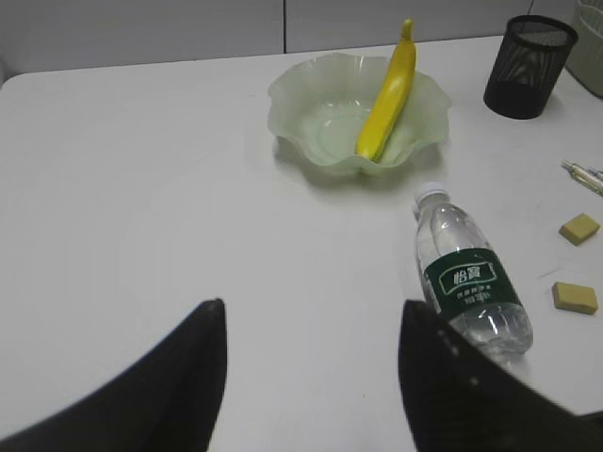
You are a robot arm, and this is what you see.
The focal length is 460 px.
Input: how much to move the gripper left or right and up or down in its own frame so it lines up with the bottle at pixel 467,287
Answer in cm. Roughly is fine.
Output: Right by 13 cm; down by 11 cm.
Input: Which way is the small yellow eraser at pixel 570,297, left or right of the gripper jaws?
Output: Right.
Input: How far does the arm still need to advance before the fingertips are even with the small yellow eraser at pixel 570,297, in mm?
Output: 251 mm.
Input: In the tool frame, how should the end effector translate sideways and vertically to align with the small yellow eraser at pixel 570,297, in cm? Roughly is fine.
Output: Right by 23 cm; down by 14 cm.
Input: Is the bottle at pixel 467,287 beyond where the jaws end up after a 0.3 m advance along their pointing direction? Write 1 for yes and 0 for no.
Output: 0
